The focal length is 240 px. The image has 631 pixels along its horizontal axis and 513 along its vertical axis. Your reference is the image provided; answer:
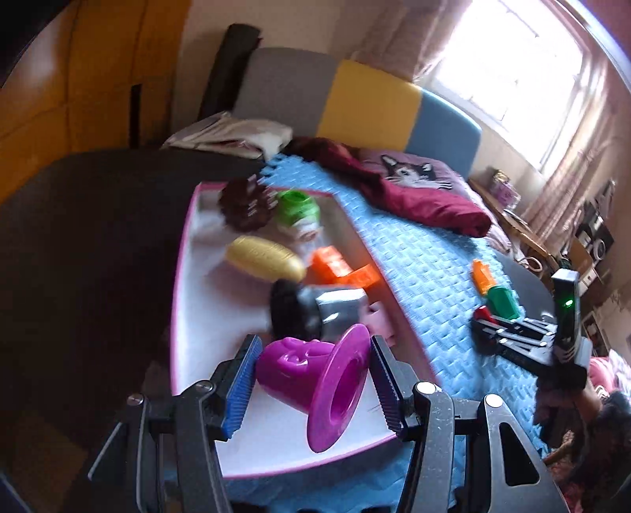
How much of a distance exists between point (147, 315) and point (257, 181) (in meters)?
0.174

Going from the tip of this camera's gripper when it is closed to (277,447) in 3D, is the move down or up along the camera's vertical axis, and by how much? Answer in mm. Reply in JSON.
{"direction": "down", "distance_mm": 80}

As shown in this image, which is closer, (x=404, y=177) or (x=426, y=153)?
(x=404, y=177)

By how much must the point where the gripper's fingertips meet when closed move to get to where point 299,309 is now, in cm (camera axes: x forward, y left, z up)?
(2.3, 0.8, 1.3)

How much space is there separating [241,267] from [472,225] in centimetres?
47.9

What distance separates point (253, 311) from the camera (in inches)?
7.90

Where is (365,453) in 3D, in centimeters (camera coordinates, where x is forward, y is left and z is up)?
(14.2, -3.9, -13.2)

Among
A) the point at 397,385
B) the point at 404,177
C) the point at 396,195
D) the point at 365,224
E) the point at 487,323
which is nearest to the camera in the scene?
the point at 397,385

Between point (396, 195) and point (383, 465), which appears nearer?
point (383, 465)

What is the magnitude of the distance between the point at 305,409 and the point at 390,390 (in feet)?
0.112

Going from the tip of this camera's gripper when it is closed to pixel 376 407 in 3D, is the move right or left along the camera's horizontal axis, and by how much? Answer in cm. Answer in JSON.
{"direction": "right", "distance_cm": 5.1}

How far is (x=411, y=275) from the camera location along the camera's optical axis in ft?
0.998

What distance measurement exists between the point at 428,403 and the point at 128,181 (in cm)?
48.9

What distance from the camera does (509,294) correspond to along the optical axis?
30.1 centimetres

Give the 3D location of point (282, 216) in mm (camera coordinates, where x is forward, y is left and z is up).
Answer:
(263, 34, 66)

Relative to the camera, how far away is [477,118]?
94.8 cm

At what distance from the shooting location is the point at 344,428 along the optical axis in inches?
4.02

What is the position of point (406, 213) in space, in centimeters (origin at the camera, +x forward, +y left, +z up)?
(41.0, -17.1, 11.3)

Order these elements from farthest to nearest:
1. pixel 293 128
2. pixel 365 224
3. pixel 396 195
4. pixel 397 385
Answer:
pixel 293 128, pixel 396 195, pixel 365 224, pixel 397 385

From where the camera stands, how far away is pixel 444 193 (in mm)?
499

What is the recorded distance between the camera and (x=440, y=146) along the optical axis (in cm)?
86.2

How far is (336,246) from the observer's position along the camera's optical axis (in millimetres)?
293

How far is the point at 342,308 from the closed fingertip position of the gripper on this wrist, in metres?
0.049

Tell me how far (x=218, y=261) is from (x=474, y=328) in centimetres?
32.0

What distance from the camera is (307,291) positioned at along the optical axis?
16.2 centimetres

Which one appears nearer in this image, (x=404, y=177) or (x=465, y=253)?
(x=465, y=253)

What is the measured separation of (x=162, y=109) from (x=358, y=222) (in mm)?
1306
